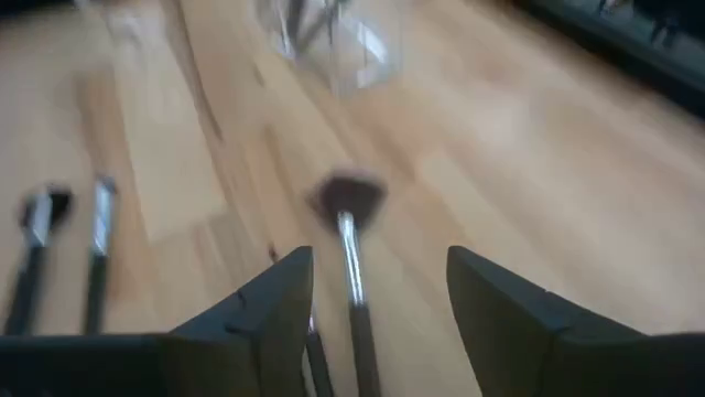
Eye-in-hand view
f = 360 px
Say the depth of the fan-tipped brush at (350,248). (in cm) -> 16.6 centimetres
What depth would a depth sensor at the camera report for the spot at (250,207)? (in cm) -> 18.3 centimetres
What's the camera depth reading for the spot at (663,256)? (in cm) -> 15.7 centimetres
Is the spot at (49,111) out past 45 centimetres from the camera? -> no
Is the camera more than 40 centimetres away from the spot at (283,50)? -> no
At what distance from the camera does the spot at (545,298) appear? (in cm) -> 7.3 centimetres
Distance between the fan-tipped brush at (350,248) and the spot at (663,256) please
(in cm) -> 13.9 centimetres
